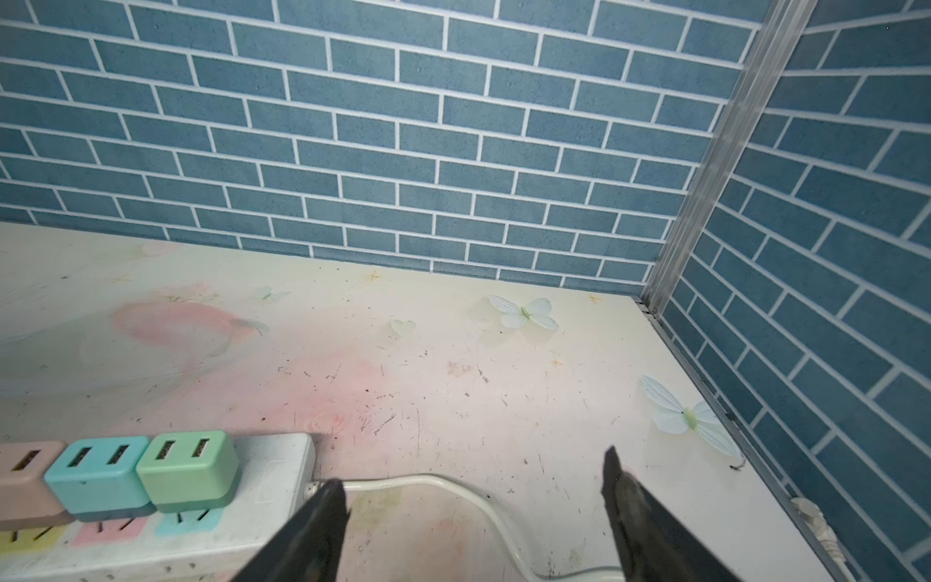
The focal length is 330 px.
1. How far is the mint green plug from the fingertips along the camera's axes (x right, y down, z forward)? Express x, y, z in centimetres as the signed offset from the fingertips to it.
(-16.7, 4.2, 9.9)
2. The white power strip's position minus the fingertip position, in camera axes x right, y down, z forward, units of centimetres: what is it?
(-19.0, 8.7, 10.4)
